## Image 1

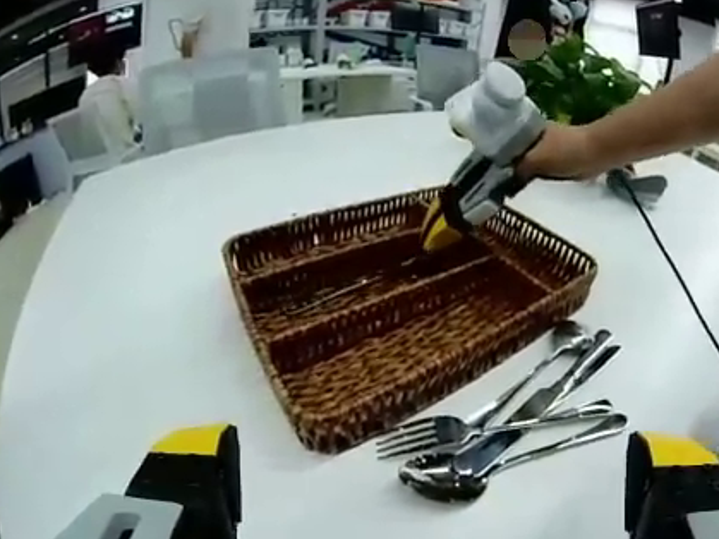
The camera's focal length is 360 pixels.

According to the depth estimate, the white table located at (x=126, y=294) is 15.1 in from the camera.
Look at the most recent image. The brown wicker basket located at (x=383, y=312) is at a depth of 12.4 in.
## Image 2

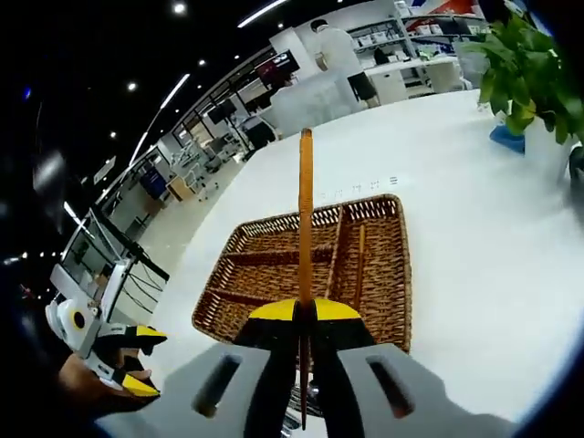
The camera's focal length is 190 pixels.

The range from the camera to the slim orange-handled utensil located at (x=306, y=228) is 4.2 in.
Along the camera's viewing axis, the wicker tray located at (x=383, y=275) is 9.5 in out.
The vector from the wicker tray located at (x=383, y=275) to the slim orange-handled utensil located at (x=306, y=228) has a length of 7.6 in.
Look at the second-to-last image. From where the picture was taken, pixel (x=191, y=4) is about 71.7 in away.
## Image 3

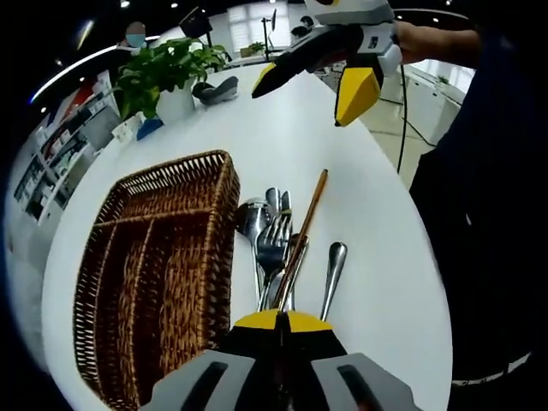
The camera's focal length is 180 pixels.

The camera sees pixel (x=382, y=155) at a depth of 10.7 in.
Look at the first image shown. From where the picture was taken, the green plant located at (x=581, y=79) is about 21.5 in away.
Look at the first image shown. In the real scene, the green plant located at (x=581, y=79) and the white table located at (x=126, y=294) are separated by 33.1 in, point to point.
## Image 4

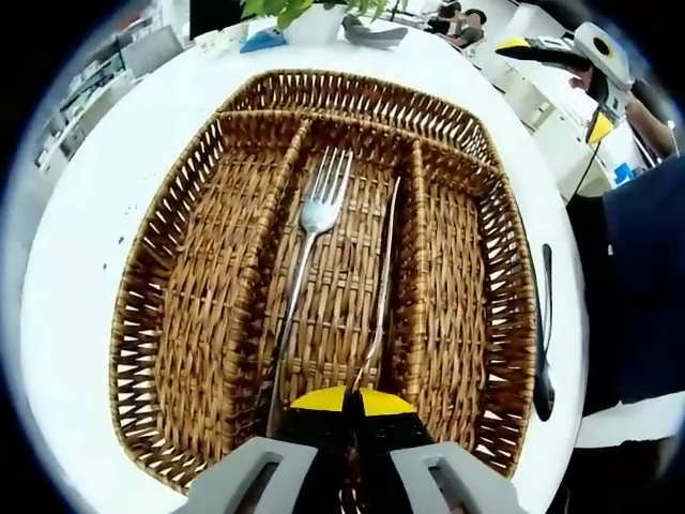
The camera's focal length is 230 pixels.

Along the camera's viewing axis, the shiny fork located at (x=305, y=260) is 5.5 in out.
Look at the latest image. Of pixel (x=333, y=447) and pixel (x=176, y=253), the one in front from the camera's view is pixel (x=333, y=447).
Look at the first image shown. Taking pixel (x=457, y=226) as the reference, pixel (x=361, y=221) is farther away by 4.0 in.
